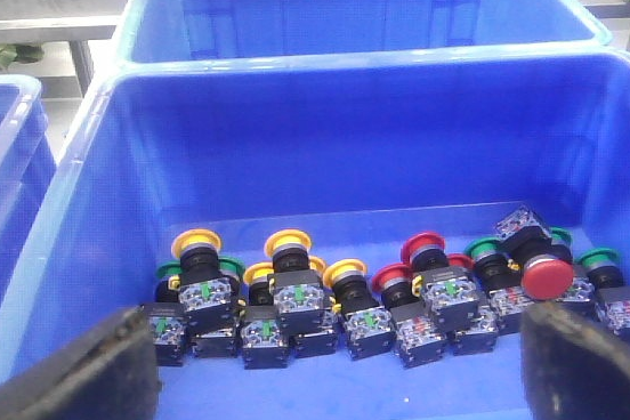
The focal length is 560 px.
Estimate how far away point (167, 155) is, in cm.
48.1
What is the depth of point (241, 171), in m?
0.503
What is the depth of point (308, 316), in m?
0.401
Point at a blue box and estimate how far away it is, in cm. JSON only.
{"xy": [192, 11], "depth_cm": 71.9}
